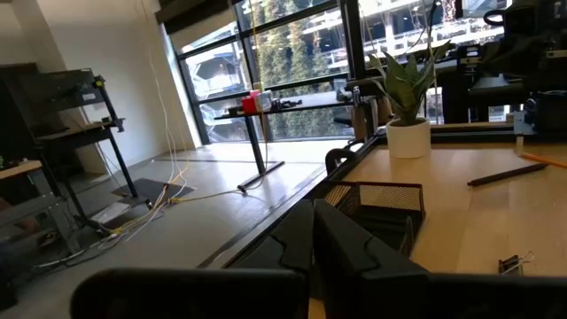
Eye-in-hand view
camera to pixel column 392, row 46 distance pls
It's 2.86 meters away.
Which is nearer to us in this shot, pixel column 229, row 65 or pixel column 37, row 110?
Pixel column 37, row 110 is closer.
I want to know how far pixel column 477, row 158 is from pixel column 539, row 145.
About 0.12 meters apart.
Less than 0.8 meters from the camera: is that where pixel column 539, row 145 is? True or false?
True.
